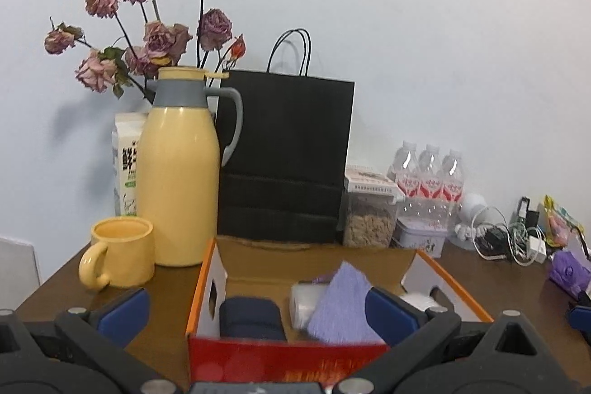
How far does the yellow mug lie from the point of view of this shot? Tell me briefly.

Around 17in.

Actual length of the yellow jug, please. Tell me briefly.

close to 12in

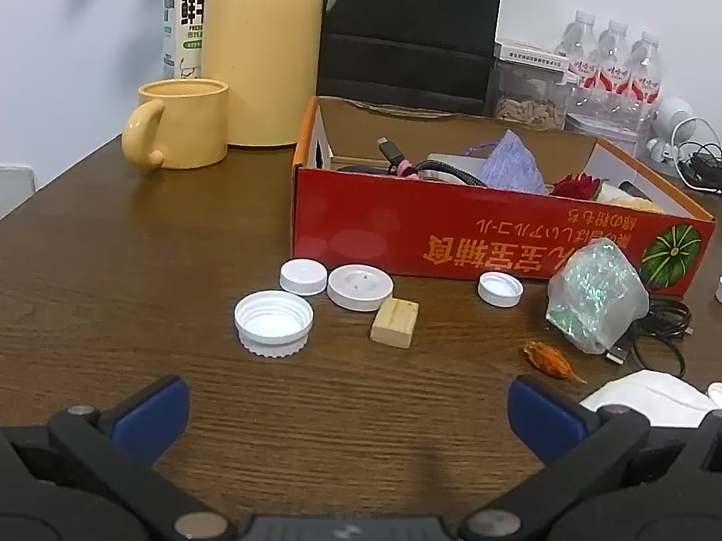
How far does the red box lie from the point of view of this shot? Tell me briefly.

Around 12in.

